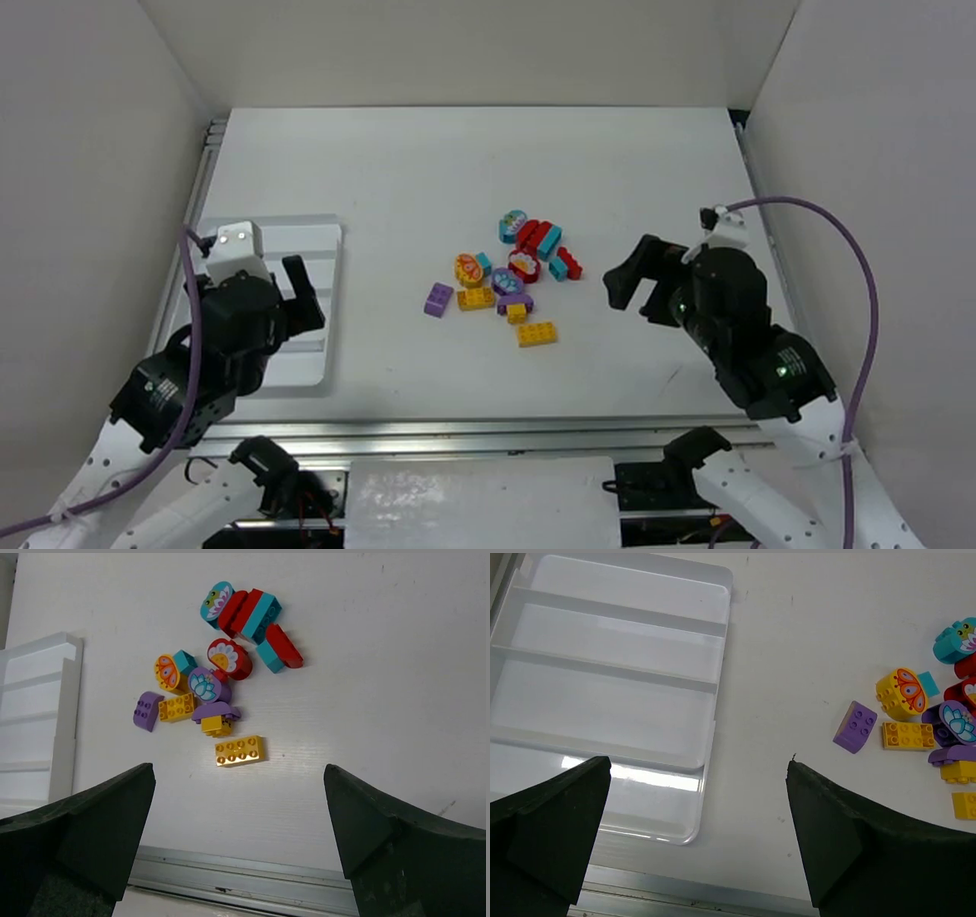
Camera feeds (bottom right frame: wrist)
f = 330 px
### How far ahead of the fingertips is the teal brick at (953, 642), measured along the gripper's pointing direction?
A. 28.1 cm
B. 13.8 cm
A.

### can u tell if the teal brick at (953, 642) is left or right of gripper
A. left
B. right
B.

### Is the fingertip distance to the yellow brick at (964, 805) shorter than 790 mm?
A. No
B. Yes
B.

